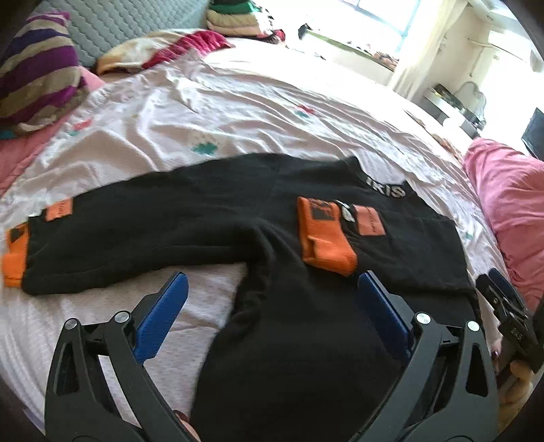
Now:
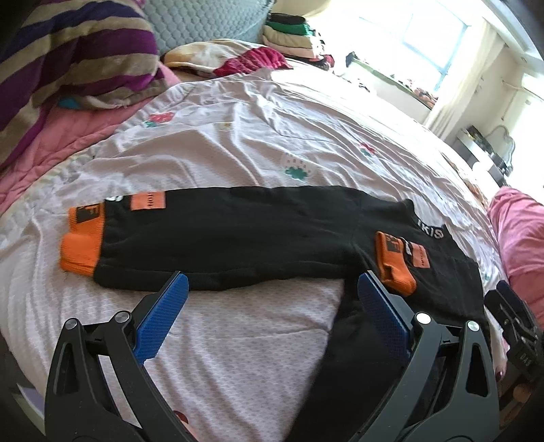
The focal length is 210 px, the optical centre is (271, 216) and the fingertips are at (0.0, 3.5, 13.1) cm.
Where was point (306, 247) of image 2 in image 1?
[194, 229]
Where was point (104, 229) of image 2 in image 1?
[28, 243]
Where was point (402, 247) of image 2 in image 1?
[338, 212]
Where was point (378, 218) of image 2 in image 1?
[306, 182]
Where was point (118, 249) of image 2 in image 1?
[35, 259]
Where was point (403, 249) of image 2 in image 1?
[339, 215]
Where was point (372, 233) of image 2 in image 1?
[292, 201]
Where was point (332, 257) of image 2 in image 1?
[223, 238]
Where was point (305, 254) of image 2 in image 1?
[192, 237]
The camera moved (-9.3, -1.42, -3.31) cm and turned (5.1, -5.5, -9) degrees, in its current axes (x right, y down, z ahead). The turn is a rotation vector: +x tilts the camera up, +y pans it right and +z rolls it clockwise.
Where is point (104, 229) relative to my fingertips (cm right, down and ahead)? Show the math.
In image 1: (28, 243)
Lens distortion: too large to triangulate
Depth: about 16.3 cm
Right of the camera: about -17.0 cm
Down from the camera: about 1.2 cm
From the fingertips = (right, down, depth) - fingertips = (-17.0, 1.2, 16.3) - (0.0, 3.5, 13.1) = (-17.0, -2.3, 3.2) cm
If I closed now, would that point be between the fingertips? no
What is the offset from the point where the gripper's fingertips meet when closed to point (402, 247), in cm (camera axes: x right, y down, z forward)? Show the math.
In image 1: (338, 212)
Lens distortion: too large to triangulate
Depth: about 26.3 cm
Right of the camera: about 19.3 cm
Down from the camera: about 4.4 cm
From the fingertips = (right, down, depth) - fingertips = (19.3, 4.4, 26.3) - (0.0, 3.5, 13.1) = (19.3, 0.9, 13.2) cm
If I closed now, would that point be between the fingertips? no
